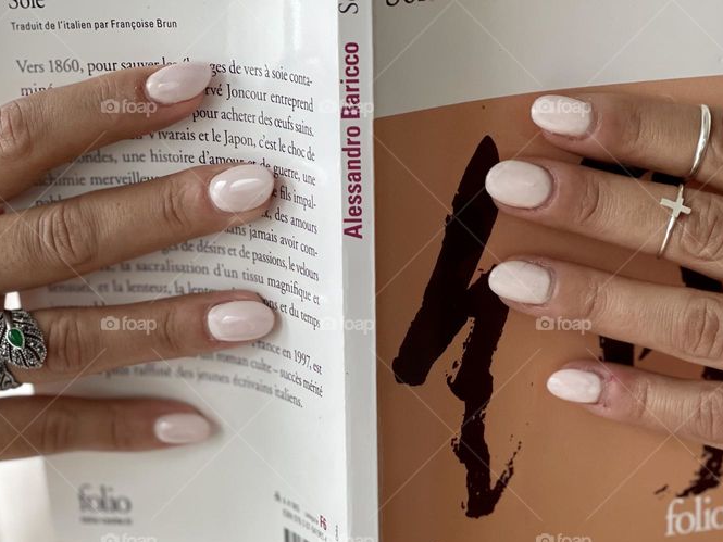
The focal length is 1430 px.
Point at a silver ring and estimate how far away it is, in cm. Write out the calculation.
Location: (701, 140)
Endpoints: (693, 177), (708, 105)
Size in the image = √((708 − 693)² + (177 − 105)²) = 74 px
True size ≈ 1.9 cm
Distance from the camera = focal length × true size ÷ size in the image = 1430 × 1.9 ÷ 74 = 36.7 cm
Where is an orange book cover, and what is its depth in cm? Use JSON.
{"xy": [493, 369], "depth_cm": 37.3}
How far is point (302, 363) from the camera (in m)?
0.374
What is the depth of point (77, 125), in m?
0.371
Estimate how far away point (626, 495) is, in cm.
40.2
